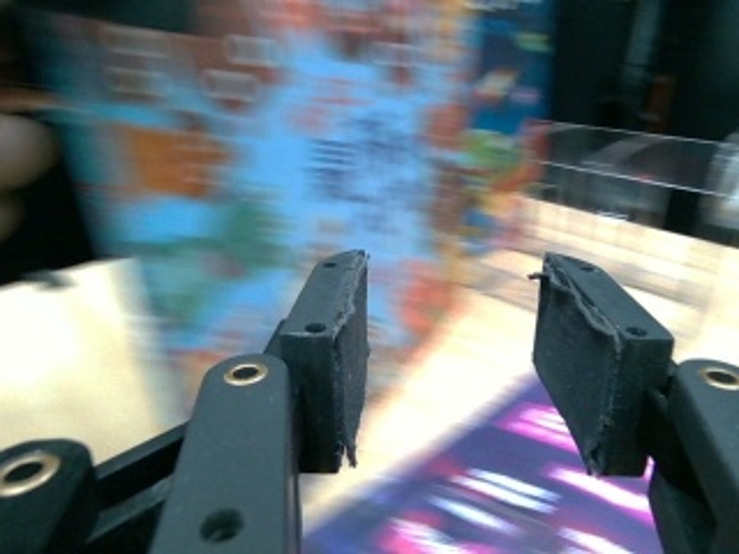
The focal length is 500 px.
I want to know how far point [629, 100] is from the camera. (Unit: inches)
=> 72.6
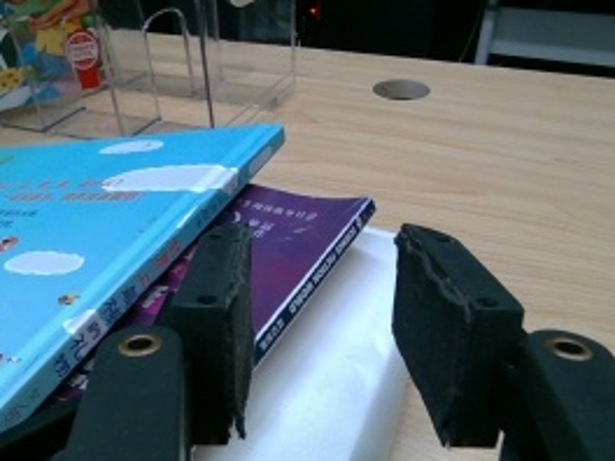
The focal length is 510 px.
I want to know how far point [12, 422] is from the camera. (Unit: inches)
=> 4.8
